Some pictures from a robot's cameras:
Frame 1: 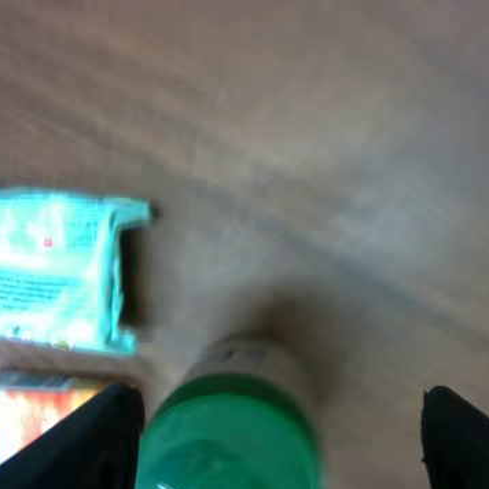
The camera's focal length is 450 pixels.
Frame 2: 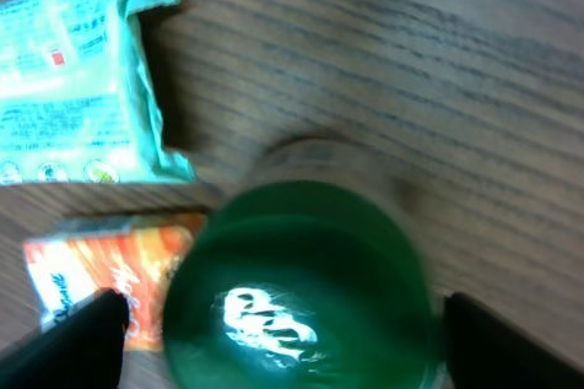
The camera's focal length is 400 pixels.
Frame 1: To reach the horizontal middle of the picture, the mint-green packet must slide right.
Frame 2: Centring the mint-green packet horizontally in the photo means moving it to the right.
